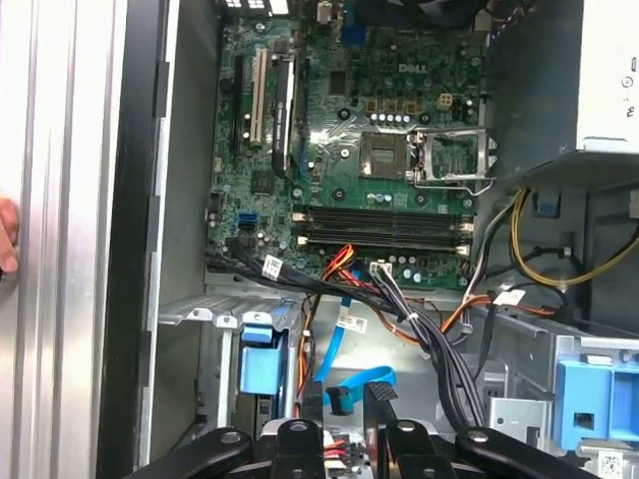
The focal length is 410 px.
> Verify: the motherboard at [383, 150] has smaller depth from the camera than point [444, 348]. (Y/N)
N
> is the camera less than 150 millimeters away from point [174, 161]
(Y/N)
N
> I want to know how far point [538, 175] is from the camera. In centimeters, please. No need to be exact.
About 30 centimeters.
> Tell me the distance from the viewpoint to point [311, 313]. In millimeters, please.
323 millimeters.
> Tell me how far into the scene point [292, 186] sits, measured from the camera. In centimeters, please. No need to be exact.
Roughly 38 centimeters from the viewpoint.
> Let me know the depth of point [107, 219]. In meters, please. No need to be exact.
Around 0.40 meters.
